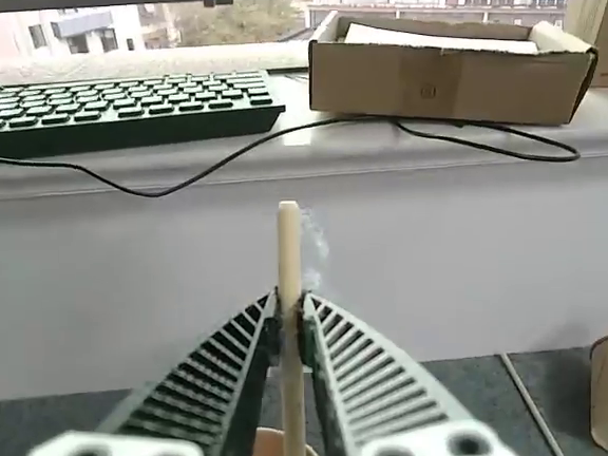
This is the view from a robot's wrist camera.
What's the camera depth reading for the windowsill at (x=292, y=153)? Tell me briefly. 314 millimeters.
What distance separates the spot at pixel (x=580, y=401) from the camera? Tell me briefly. Maybe 445 millimeters.
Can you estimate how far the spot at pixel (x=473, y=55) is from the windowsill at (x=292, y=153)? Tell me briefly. Somewhere around 127 millimeters.
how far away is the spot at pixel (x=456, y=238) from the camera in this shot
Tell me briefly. That's 403 millimeters.
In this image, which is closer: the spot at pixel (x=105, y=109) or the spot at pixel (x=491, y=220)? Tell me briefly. Closer: the spot at pixel (x=105, y=109)
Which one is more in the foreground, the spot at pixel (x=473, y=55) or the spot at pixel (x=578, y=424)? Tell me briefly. It looks like the spot at pixel (x=473, y=55) is nearer.
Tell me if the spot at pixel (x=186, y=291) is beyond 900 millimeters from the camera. no
